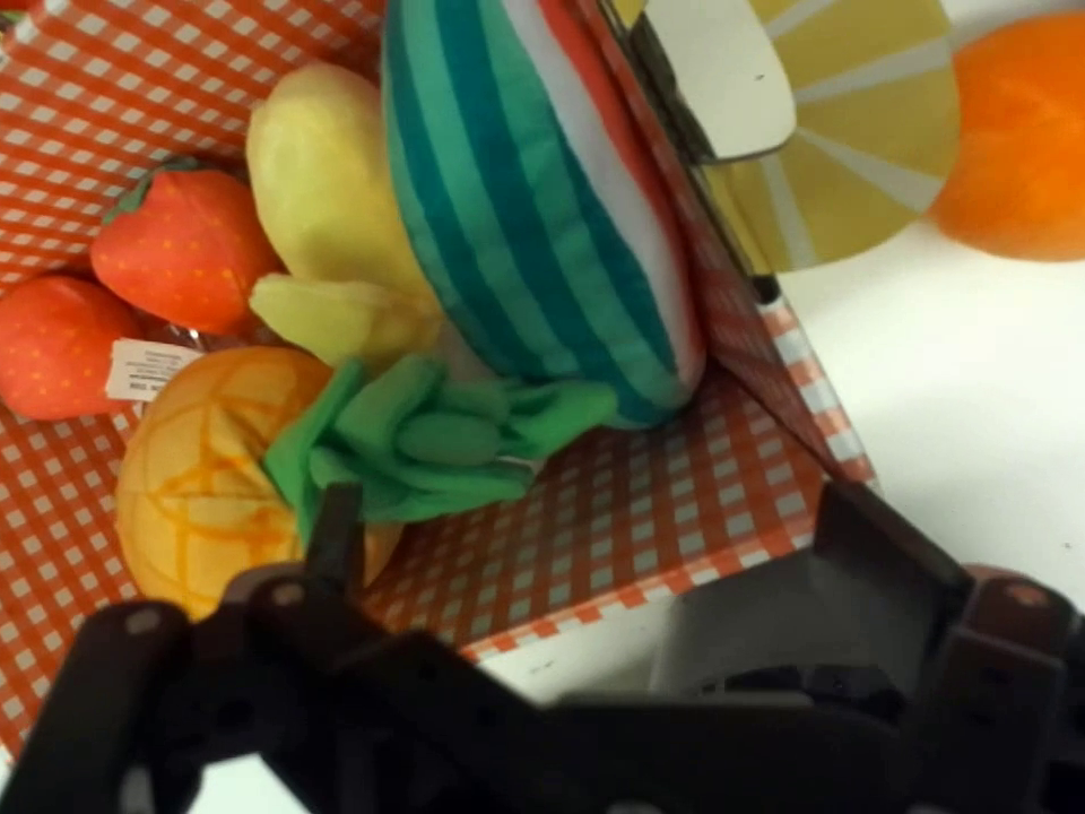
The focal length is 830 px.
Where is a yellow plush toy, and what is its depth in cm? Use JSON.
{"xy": [354, 309], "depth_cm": 20.8}
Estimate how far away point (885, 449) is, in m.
0.244
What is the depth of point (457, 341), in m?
0.211
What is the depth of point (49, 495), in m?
0.301
